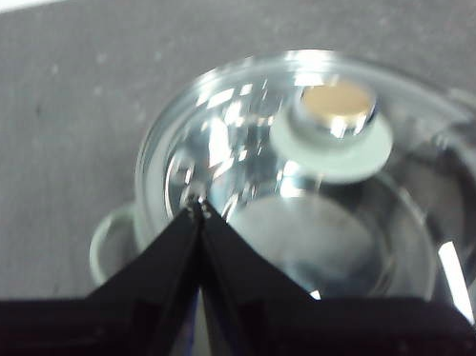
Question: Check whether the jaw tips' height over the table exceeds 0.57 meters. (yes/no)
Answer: No

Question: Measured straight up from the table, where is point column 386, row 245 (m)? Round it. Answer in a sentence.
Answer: Its height is 0.03 meters.

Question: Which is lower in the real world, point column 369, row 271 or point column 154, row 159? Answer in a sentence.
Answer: Point column 369, row 271 is lower.

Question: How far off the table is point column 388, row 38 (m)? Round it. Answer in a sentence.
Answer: Its height is 0.00 meters.

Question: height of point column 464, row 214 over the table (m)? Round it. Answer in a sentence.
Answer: It's 0.09 meters up.

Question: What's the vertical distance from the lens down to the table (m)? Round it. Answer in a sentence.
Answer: It's 0.36 meters up.

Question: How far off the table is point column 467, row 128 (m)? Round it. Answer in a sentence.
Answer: It's 0.13 meters up.

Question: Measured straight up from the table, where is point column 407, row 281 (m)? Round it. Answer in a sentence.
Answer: Its height is 0.03 meters.

